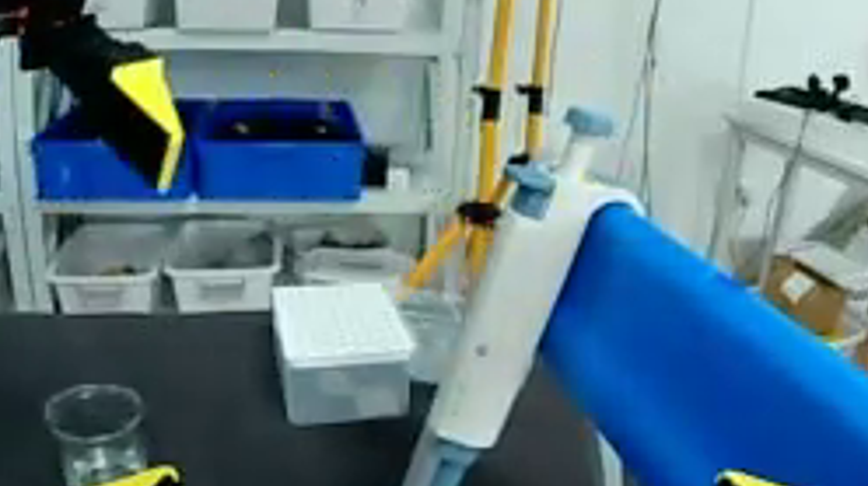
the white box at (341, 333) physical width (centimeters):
10.2
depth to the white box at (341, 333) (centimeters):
59.4
